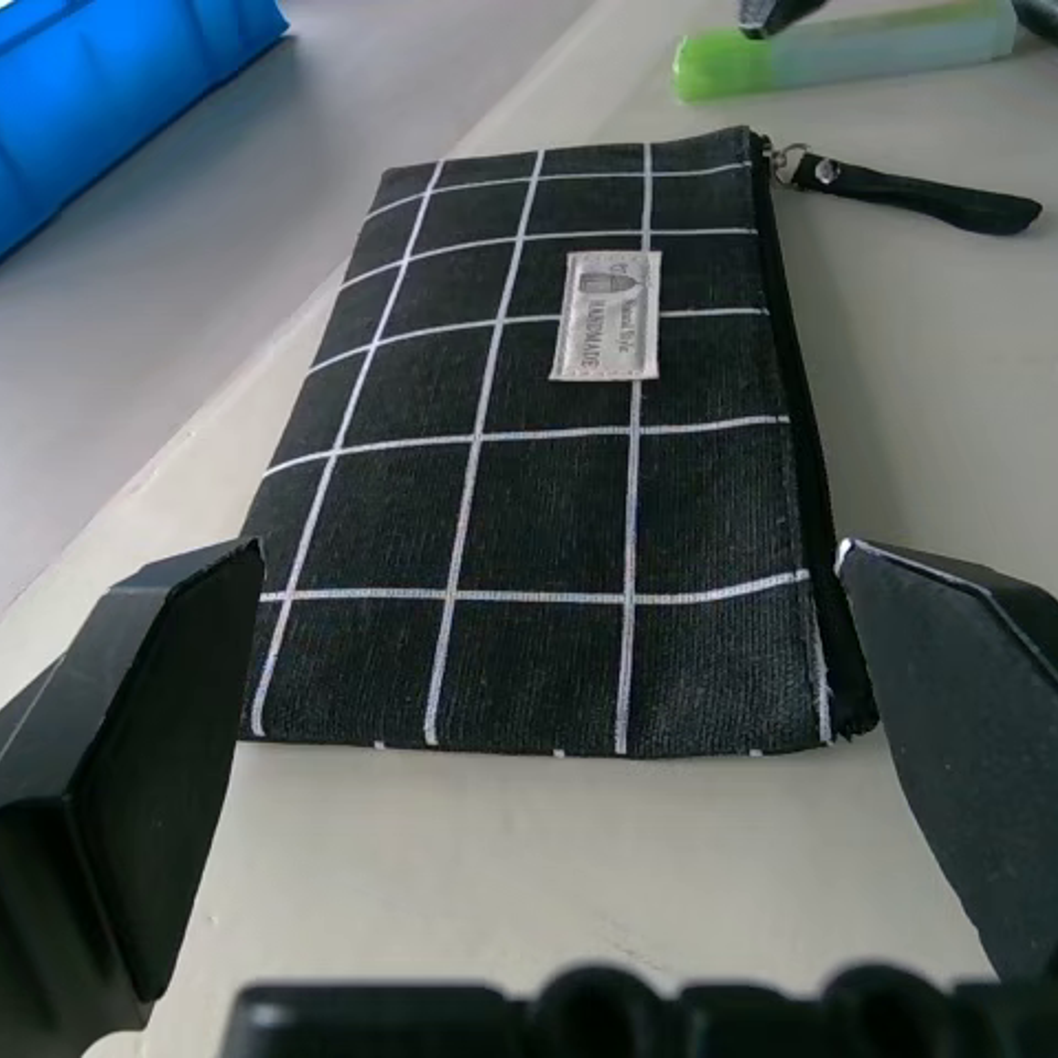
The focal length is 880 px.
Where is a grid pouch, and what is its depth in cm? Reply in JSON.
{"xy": [521, 560], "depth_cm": 18.3}
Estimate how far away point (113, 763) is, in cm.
6.3
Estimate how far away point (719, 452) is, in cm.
19.0
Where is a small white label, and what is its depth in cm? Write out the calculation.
Pixel: (613, 285)
Edges: (562, 315), (656, 317)
Span in pixels = √((656 − 562)² + (317 − 315)²) = 94 px
Physical span ≈ 2.5 cm
Distance from the camera = focal length × physical span / span in pixels = 880 × 2.5 / 94 = 23.4 cm
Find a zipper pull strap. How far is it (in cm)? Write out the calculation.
Pixel: (977, 210)
Edges: (792, 170), (1031, 222)
Span in pixels = √((1031 − 792)² + (222 − 170)²) = 245 px
Physical span ≈ 7.2 cm
Distance from the camera = focal length × physical span / span in pixels = 880 × 7.2 / 245 = 25.9 cm
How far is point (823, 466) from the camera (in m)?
0.19
